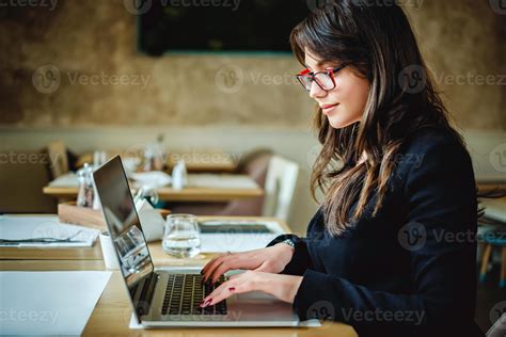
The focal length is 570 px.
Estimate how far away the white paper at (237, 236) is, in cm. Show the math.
Endpoints: (200, 232), (286, 232)
True size: about 27.5 cm
Size in the image = 286 - 200 = 86 px
Distance = focal length * true size / size in the image = 570 * 27.5 / 86 = 182.3 cm
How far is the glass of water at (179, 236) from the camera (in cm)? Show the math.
Endpoints: (181, 214), (181, 257)
True size: about 12.3 cm
Size in the image = 257 - 214 = 43 px
Distance = focal length * true size / size in the image = 570 * 12.3 / 43 = 163.0 cm
